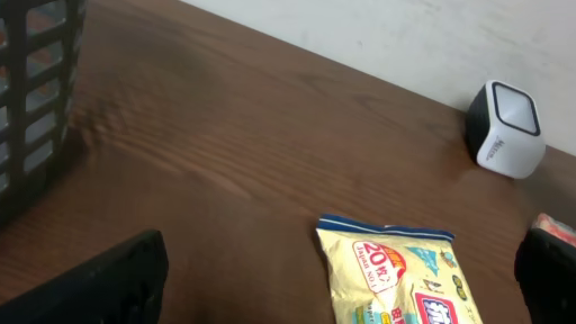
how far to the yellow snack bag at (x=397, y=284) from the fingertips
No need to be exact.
The gap from the gripper tips to the yellow snack bag at (x=397, y=284) is around 18 cm.
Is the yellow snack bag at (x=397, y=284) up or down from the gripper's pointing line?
In the end effector's frame, pointing straight at the yellow snack bag at (x=397, y=284) requires the gripper to move down.
